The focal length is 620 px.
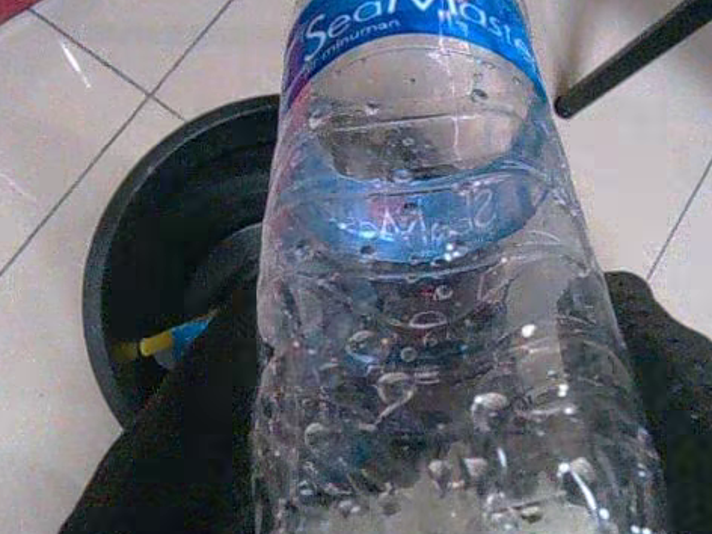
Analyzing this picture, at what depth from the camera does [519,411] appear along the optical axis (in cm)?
6.5

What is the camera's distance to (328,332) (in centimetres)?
7.4

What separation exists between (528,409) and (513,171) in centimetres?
3.8

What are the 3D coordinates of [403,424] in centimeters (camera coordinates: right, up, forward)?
(0.5, -1.7, 6.6)

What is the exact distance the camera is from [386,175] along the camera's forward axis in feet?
0.289

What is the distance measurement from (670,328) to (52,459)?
0.568 metres

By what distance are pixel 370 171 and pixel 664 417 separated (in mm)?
50

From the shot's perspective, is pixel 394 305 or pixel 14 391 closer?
pixel 394 305

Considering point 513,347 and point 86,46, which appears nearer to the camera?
point 513,347

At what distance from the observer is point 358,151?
0.093m

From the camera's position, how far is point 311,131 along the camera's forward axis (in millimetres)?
99

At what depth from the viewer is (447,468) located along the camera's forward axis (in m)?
0.064

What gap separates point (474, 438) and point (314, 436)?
0.017 m

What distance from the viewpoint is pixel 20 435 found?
1.735 feet

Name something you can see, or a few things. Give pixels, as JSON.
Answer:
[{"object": "clear plastic water bottle", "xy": [429, 297]}]

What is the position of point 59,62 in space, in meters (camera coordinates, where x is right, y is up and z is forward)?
(-0.271, 0.187, 0.568)

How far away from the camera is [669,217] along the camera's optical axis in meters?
0.675

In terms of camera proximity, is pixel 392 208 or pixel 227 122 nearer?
pixel 392 208
